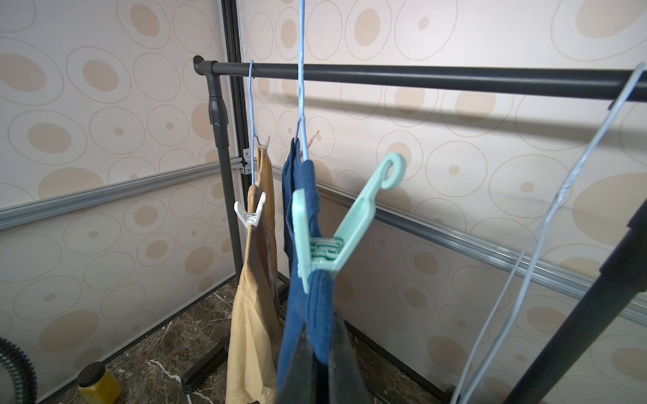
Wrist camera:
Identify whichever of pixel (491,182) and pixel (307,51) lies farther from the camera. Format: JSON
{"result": "pixel (307,51)"}

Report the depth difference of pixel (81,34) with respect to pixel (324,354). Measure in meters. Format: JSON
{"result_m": 0.383}

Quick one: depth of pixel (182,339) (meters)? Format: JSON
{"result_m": 0.674}

